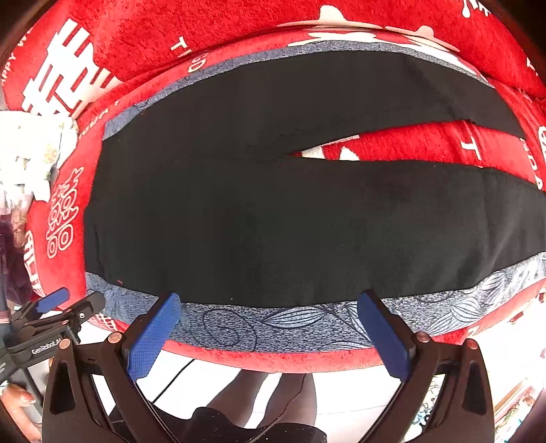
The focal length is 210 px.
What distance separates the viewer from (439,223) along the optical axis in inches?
5.23

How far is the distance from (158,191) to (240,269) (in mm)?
127

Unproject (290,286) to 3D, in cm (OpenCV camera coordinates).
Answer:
(1.7, 4.2, 15.5)

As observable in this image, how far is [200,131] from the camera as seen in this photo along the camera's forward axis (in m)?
0.205

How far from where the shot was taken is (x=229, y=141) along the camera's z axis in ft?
0.640

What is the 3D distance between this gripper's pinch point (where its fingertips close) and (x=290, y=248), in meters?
0.040

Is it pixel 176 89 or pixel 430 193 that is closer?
pixel 430 193

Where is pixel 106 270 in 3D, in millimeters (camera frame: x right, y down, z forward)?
(-229, 55, 228)

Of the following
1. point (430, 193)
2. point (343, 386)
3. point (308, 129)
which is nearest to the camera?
point (430, 193)

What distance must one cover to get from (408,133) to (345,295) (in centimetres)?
17.4

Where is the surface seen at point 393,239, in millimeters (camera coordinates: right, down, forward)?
(97, 6, 142)

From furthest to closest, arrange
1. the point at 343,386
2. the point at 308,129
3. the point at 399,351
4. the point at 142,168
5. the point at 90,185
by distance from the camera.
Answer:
the point at 343,386, the point at 90,185, the point at 142,168, the point at 308,129, the point at 399,351

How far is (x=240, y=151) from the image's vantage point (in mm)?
191

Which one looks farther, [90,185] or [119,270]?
[90,185]

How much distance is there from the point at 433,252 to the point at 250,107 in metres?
0.224

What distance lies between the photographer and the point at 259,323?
0.539ft

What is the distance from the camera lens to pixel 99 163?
0.905 ft

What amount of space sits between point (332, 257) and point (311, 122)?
0.129m

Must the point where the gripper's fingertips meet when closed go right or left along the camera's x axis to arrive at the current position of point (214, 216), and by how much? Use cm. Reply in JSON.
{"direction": "left", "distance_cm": 4.8}

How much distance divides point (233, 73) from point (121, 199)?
22.0 centimetres

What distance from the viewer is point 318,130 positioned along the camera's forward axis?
0.179 meters

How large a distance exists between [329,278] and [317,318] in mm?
34

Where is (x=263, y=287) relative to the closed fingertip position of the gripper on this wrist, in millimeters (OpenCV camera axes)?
(-5, 7, 30)

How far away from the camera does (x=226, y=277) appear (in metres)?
0.168

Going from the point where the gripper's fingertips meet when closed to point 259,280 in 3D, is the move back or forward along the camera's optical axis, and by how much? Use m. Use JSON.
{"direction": "forward", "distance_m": 0.031}

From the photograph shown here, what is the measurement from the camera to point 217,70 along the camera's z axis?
22.0cm
